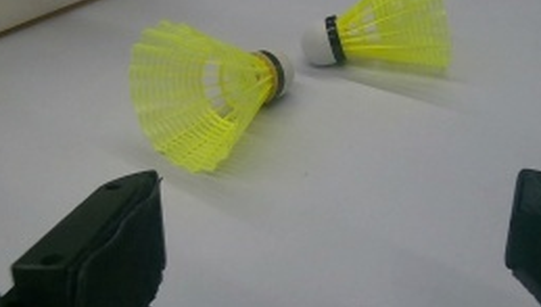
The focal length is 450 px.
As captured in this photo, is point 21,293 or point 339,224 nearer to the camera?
point 21,293

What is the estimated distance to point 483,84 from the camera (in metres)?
0.247

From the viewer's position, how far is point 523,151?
202mm

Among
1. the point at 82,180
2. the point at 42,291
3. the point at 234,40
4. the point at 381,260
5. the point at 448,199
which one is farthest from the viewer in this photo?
the point at 234,40

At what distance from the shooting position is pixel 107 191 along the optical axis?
0.285ft

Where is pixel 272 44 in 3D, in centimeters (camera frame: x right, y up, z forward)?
(0.2, 7.1, 30.2)

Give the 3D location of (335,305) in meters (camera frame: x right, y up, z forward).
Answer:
(0.022, -0.051, 0.148)

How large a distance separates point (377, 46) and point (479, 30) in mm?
94

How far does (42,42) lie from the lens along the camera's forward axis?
329 millimetres

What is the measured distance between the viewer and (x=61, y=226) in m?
0.074

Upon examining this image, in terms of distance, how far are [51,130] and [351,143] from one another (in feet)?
0.507

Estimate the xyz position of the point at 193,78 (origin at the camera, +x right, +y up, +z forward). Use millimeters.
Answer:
(-37, 37, 225)

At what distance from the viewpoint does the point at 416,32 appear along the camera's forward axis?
241 mm

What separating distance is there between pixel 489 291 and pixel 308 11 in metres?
0.251

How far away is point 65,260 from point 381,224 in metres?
0.132

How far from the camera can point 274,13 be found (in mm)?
343

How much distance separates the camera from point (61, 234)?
7.1 centimetres

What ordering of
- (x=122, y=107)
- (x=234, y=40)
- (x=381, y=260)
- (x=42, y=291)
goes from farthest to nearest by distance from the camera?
(x=234, y=40) > (x=122, y=107) > (x=381, y=260) > (x=42, y=291)

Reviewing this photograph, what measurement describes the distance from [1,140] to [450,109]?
0.230 meters

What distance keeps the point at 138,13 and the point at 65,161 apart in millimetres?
181

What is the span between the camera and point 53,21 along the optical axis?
35.8cm

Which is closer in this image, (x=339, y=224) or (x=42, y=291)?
(x=42, y=291)

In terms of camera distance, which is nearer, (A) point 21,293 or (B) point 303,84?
(A) point 21,293
